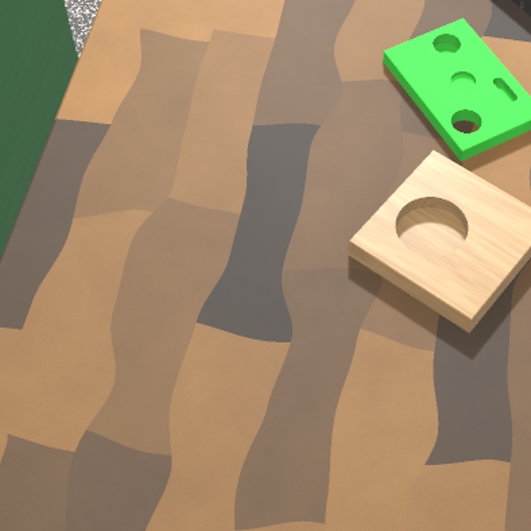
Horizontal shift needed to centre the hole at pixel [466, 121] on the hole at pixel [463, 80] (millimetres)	34
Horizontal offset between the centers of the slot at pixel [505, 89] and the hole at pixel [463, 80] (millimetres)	27
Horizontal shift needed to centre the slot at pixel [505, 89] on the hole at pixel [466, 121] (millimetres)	37
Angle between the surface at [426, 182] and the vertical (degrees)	90
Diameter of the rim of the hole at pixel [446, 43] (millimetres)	18
